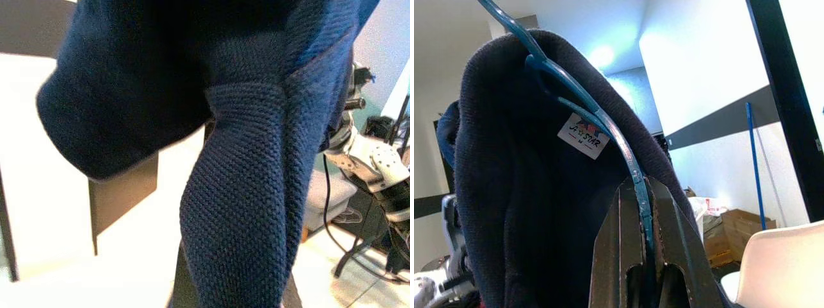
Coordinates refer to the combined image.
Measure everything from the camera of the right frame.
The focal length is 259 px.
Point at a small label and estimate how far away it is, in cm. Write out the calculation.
Pixel: (583, 136)
Opposite edges: (565, 123), (602, 149)
Size in pixels = √((602 − 565)² + (149 − 123)²) = 45 px
Actual size ≈ 2.4 cm
Distance from the camera = focal length × actual size / size in pixels = 259 × 2.4 / 45 = 13.8 cm
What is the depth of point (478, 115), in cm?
11.2
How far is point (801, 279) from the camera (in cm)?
82.1
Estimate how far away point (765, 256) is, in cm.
83.0
